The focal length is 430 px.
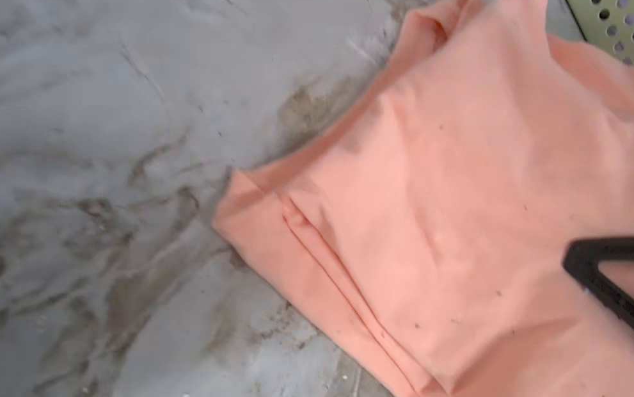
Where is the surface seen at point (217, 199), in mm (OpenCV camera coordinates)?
(-45, 2, 202)

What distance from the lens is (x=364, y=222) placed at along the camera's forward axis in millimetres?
211

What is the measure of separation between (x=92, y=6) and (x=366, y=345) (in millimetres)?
188

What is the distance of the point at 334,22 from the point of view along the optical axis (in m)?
0.27

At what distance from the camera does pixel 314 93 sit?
0.803 feet

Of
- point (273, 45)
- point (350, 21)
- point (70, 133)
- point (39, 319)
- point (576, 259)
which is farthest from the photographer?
point (350, 21)

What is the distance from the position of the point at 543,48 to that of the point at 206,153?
0.633 feet

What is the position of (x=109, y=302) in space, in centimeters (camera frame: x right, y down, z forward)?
(-8.1, 3.9, 17.0)

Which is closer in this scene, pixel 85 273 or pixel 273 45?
pixel 85 273

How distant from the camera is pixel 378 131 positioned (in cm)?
22.3

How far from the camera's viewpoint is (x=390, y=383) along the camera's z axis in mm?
211

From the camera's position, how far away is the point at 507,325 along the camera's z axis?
21.2 cm

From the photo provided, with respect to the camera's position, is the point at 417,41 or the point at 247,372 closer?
the point at 247,372

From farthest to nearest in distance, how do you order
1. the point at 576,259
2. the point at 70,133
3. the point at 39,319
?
1. the point at 576,259
2. the point at 70,133
3. the point at 39,319

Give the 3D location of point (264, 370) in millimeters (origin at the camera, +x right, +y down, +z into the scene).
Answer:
(-23, 73, 188)

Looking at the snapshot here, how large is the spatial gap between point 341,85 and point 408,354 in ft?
0.47

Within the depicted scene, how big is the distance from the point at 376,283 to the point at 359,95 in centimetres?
10.8

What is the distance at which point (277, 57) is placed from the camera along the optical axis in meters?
0.24

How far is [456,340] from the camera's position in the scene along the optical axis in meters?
0.21

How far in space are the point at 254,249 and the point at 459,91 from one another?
133 mm

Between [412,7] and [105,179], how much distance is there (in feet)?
0.73

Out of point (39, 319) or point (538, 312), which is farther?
point (538, 312)

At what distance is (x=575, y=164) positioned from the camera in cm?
21.3
